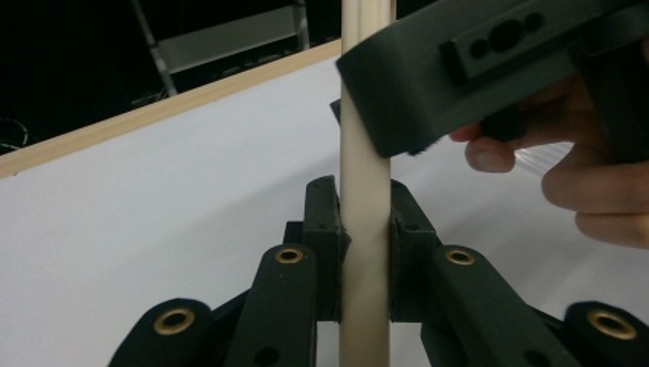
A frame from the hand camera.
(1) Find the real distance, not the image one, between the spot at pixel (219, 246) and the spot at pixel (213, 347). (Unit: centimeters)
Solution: My estimate is 18.4 cm.
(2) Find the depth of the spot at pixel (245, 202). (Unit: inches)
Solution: Somewhere near 10.4 in.
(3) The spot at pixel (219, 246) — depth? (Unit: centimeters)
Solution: It's roughly 23.5 cm from the lens.
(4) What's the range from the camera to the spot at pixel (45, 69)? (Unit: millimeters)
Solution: Somewhere near 1147 mm.
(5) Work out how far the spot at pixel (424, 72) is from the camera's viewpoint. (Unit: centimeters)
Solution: It's about 6.6 cm away.
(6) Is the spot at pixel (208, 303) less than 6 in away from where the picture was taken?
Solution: Nope.
